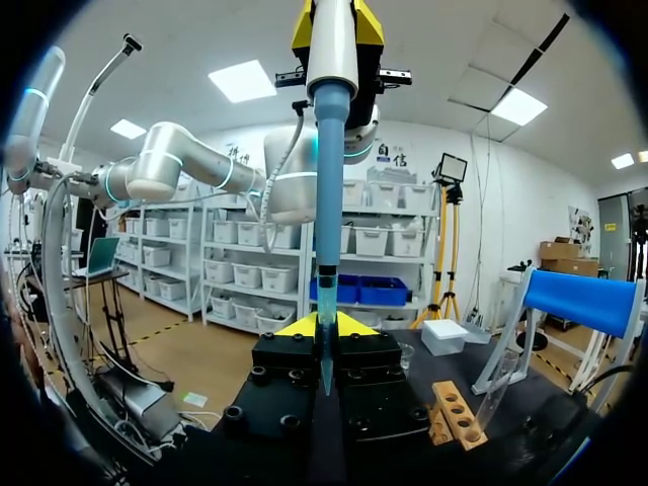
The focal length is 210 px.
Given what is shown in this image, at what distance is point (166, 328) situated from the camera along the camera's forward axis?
1.65 m

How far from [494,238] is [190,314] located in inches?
152.12

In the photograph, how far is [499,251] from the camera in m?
2.13

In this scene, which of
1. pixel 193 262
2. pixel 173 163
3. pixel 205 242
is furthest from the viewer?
pixel 193 262

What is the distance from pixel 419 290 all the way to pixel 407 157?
1.55 m

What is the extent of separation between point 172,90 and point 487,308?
4.77m

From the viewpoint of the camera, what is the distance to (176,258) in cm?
261.1

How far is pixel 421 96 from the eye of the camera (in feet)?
5.86

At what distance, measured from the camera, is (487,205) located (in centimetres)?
218.1

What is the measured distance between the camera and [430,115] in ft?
6.88

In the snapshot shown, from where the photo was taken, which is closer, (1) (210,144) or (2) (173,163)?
(2) (173,163)

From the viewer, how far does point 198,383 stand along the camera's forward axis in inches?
40.38

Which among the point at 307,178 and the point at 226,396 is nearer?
the point at 307,178

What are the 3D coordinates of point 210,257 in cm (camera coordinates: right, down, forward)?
(-155.4, 28.0, 249.8)

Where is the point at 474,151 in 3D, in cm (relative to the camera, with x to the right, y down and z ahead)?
(196.2, -114.2, 221.2)

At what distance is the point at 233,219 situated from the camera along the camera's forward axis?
8.329ft

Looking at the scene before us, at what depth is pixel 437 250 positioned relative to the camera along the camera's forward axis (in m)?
1.65

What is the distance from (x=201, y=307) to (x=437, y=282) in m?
2.44

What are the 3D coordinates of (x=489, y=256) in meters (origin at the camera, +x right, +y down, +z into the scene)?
(2.055, 0.259, 2.148)

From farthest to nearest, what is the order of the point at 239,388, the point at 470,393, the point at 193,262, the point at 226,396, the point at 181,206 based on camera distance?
the point at 193,262 > the point at 181,206 > the point at 239,388 > the point at 226,396 > the point at 470,393

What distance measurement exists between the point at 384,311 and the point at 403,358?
6.324 ft

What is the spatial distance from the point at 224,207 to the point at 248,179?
165.5 cm

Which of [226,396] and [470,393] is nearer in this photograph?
[470,393]
